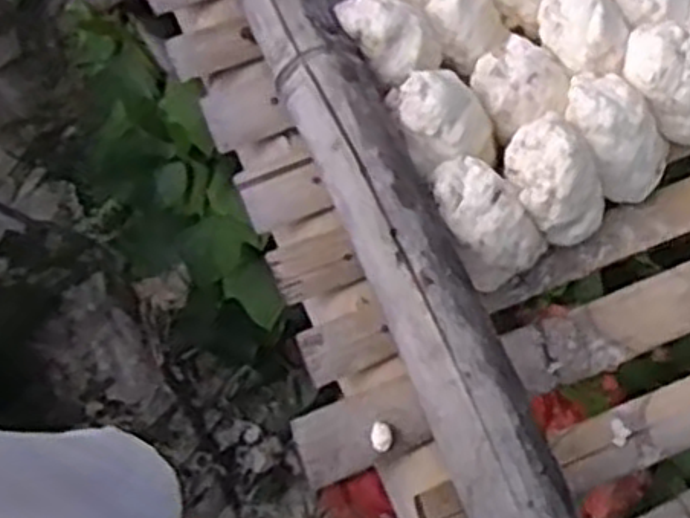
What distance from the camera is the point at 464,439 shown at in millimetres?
577

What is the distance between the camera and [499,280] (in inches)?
26.92

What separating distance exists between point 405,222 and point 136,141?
0.628m

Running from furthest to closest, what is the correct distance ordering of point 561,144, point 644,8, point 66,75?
point 66,75, point 644,8, point 561,144

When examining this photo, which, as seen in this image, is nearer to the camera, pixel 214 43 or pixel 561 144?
pixel 561 144

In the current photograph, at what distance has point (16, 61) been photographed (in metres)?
1.596

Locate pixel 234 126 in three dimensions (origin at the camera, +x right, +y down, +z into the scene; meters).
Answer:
(-0.080, -0.099, 0.755)

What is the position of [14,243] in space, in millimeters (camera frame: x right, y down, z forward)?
(-470, -24, 1524)

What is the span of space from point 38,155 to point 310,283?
3.148ft

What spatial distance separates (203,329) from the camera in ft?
4.725

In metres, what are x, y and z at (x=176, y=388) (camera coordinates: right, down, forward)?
(-0.230, 0.180, 1.448)

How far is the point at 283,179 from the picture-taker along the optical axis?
72.8cm

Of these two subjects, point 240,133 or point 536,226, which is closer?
point 536,226

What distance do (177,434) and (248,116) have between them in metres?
0.771

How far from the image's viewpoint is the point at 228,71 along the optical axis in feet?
2.570

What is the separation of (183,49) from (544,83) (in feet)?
0.914

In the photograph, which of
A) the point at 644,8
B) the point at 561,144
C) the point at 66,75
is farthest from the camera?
the point at 66,75

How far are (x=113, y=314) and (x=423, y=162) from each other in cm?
89.1

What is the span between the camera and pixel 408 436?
2.188ft

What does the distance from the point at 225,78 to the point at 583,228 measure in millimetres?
304

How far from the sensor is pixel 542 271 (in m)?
0.696

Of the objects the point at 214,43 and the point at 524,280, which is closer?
the point at 524,280

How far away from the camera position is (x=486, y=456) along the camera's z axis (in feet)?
1.868
